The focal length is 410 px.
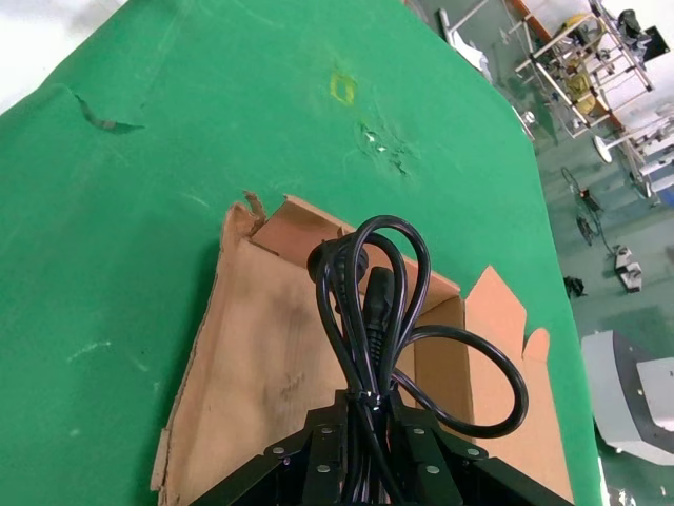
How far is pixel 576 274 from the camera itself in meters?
2.837

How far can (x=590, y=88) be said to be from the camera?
3.947 metres

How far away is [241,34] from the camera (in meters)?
0.382

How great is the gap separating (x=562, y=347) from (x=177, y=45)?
1.810ft

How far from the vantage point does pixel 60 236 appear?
22.4cm

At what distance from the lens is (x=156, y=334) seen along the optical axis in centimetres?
23.6

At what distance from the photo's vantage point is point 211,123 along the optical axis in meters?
0.319

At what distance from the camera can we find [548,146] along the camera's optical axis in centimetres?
356.6

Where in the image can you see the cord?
(371, 306)

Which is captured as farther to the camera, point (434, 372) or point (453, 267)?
point (453, 267)

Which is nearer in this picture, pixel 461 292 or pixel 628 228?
pixel 461 292

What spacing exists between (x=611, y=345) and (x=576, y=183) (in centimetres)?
216.1

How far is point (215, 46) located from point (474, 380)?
0.351m

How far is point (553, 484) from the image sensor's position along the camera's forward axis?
0.393 metres

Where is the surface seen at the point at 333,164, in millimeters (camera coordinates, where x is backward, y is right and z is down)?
(-394, -6, -86)

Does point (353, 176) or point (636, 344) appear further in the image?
point (636, 344)

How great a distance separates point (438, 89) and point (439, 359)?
0.436m

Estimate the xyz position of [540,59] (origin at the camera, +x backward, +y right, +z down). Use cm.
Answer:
(-409.7, 202.1, -196.3)
